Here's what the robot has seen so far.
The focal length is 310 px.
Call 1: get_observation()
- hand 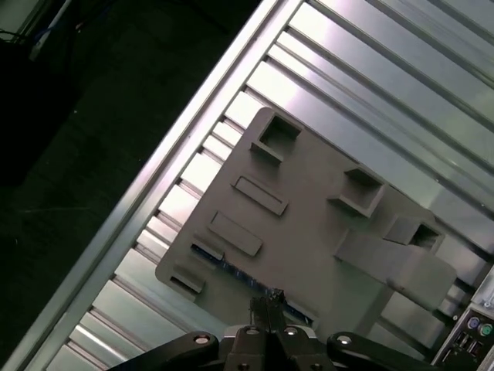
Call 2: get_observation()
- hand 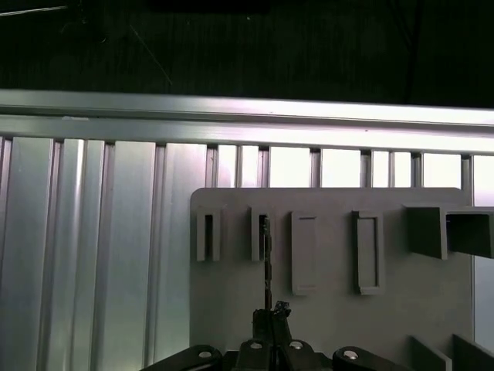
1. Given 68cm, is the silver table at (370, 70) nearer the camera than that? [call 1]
Yes
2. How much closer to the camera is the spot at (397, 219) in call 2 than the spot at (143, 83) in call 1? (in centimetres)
87.6cm
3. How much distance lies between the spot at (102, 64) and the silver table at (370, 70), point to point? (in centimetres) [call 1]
Around 108.2cm
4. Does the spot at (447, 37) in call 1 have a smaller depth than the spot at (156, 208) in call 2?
No
